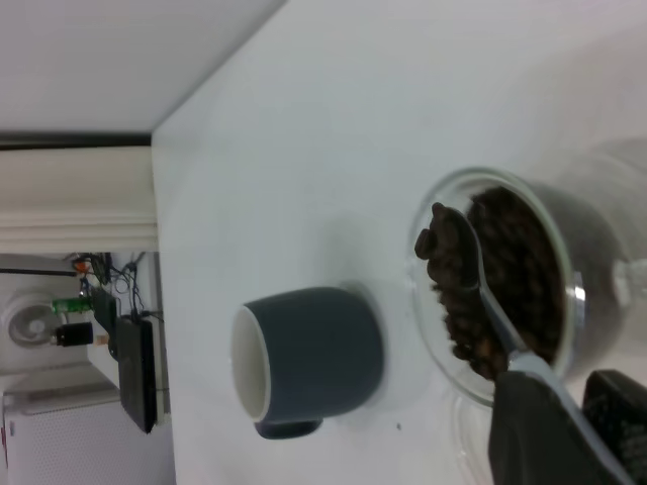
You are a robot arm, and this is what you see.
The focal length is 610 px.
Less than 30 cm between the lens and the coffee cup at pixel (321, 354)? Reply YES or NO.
NO
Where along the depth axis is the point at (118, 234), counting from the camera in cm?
100.9
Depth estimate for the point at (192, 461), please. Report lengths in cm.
91.8
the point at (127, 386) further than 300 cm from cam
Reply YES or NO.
NO
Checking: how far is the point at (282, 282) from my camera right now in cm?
57.8
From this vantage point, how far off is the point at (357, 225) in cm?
44.9
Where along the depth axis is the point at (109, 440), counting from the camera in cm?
290.4
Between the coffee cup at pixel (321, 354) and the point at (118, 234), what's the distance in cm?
69.6
